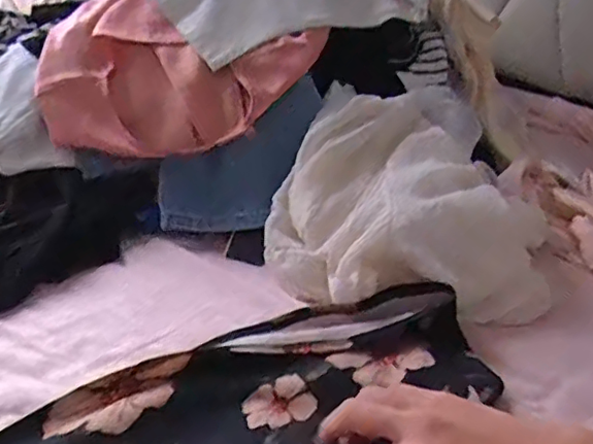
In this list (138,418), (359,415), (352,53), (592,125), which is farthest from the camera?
(592,125)

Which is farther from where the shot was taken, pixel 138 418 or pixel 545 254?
pixel 545 254

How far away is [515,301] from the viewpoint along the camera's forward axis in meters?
0.626

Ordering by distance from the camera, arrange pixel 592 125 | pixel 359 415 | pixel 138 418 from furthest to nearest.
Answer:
pixel 592 125 > pixel 138 418 > pixel 359 415

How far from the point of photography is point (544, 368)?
558 millimetres

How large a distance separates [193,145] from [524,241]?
40.4 cm

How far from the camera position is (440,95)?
2.757ft

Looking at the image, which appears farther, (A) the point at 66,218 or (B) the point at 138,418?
(A) the point at 66,218

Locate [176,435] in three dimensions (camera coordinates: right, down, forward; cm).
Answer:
(-8.7, 15.7, 45.4)

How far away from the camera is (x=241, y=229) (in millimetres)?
714

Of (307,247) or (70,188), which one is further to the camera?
(70,188)

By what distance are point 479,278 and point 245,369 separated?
0.254 meters

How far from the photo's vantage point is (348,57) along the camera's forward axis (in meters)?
0.883

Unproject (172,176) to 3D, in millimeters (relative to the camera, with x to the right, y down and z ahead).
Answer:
(-146, -54, 733)

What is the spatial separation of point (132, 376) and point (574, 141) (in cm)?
104.9

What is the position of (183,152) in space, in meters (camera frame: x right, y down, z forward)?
(-0.134, -0.082, 0.737)

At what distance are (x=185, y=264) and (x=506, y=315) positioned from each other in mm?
346

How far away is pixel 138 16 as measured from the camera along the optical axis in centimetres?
80.4

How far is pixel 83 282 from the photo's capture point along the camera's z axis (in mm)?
631

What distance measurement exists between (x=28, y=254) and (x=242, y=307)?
0.758ft

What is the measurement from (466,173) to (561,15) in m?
1.103

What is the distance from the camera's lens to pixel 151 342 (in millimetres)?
572

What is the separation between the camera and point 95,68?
755 mm
